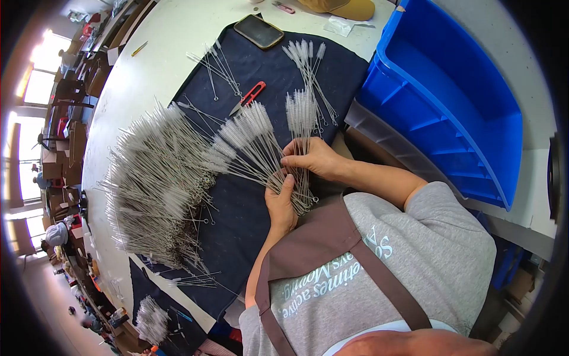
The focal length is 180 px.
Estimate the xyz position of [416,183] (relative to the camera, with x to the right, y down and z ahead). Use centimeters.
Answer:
(25.3, 1.2, 28.5)

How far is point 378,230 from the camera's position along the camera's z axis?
0.661 ft

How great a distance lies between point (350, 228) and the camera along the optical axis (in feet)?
0.766

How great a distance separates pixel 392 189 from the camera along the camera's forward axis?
0.999ft

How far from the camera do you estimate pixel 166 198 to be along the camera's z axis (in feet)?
1.156

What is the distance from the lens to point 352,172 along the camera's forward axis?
0.302 meters

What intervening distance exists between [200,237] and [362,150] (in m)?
0.900

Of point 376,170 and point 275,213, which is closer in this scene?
point 376,170

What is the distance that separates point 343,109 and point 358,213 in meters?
0.266

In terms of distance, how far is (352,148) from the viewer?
38.44 inches

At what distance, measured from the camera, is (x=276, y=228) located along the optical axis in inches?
13.72

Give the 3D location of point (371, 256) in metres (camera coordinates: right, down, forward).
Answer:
(0.102, 0.093, 0.184)

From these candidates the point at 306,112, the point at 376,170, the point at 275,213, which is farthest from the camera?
the point at 306,112

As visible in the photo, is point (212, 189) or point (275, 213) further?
point (212, 189)

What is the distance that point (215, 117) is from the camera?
43.7 cm

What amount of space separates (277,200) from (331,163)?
0.125 metres

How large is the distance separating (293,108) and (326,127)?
0.443 ft

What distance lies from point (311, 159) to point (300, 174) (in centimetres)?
5.4

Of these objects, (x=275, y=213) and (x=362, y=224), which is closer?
(x=362, y=224)

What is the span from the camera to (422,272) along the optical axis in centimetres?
12.8

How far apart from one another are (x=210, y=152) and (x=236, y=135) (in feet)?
0.221

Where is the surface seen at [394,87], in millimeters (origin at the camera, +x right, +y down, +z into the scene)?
(227, -188, 295)

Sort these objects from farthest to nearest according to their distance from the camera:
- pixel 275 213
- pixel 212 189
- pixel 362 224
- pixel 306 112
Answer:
pixel 212 189 > pixel 306 112 > pixel 275 213 > pixel 362 224
